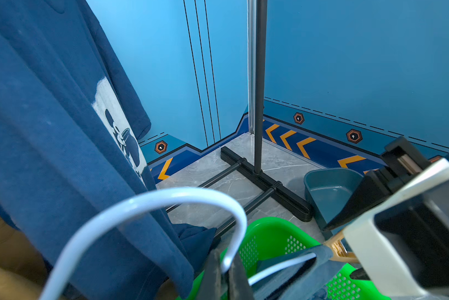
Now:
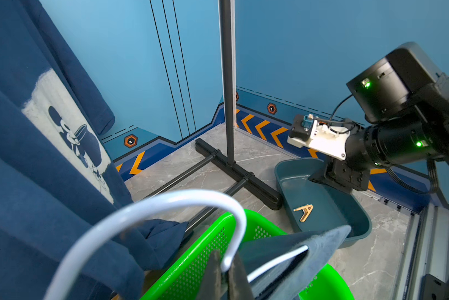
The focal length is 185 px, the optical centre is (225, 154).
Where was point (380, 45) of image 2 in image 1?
[421, 51]
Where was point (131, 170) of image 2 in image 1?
[159, 175]
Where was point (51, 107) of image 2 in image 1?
[107, 110]
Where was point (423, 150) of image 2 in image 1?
moved
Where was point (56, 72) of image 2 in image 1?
[108, 80]
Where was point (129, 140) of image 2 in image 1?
[160, 146]
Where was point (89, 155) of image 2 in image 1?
[132, 156]
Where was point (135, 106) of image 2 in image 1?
[167, 114]
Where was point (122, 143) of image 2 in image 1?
[153, 149]
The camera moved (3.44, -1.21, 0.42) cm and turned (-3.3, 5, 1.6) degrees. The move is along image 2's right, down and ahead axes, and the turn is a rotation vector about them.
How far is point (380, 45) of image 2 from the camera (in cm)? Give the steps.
Match in image 1: (421, 51)
Lens distortion: small, but non-square pixels can throw off triangulation
Depth ≈ 43.4 cm
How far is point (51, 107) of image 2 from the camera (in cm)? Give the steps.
Match in image 1: (107, 110)
Lens distortion: small
Without the rotation = (107, 110) rotated by (3.3, -5, -1.6) degrees = (79, 99)
Disparity in x = 79 - 51 = 28 px
Pixels from centre = 79 - 225 = -146 px
Depth = (focal length × move right - pixels from centre × move ahead) / disparity = (185 × 3.44 - (-146) × 0.42) / 28 = (636.4 - (-61.32)) / 28 = 697.72 / 28 = 24.9 cm
